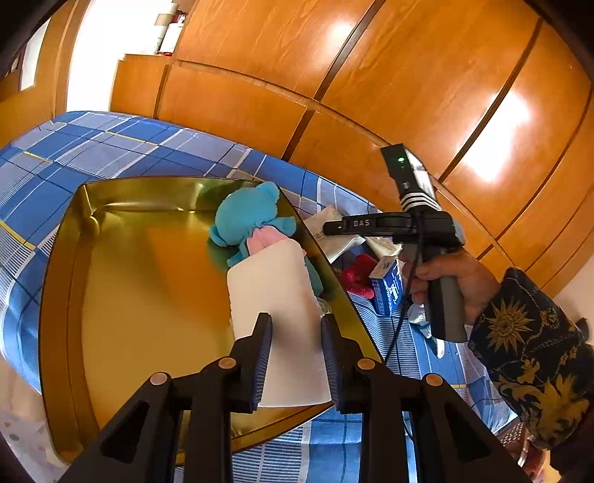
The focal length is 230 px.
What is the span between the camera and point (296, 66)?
0.36 meters

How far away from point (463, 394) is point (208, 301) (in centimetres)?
43.5

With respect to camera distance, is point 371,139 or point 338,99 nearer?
point 338,99

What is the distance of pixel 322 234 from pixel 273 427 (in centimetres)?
23.3

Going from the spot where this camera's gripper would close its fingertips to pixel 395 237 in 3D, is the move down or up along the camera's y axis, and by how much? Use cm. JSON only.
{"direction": "up", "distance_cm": 5.6}

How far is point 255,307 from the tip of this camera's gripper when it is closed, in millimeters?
27

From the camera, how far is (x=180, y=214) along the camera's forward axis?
26.6 centimetres

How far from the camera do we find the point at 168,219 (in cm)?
25.2

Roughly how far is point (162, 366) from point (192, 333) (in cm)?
4.4

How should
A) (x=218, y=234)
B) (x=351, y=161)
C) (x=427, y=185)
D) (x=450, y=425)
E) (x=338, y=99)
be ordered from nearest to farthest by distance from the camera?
(x=450, y=425) < (x=427, y=185) < (x=218, y=234) < (x=338, y=99) < (x=351, y=161)

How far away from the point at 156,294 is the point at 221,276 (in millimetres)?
74

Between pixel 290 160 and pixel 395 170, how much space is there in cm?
37.2

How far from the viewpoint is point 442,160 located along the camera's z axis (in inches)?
18.22

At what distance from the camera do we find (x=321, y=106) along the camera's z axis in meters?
0.42

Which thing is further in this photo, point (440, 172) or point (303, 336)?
point (440, 172)

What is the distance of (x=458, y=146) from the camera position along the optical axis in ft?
1.39

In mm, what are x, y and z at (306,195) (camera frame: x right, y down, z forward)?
(20, -122, 428)

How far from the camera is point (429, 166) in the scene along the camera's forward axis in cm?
48.4

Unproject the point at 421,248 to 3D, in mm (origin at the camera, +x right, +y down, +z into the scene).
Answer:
(117, -10, 190)

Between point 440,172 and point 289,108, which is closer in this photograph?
point 289,108

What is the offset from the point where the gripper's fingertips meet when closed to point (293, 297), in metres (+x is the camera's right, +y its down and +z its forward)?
(-0.001, -0.012, 0.006)

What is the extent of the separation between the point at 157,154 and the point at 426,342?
0.57 meters

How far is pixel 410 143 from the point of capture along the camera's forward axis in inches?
17.79

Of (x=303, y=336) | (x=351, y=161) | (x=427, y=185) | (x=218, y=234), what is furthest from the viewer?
(x=351, y=161)

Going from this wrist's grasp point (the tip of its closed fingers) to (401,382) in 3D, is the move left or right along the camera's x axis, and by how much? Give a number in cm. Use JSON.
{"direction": "right", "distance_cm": 3.9}

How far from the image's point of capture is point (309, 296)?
0.14 meters

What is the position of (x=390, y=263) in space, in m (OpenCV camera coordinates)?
(0.129, 0.006, 0.291)
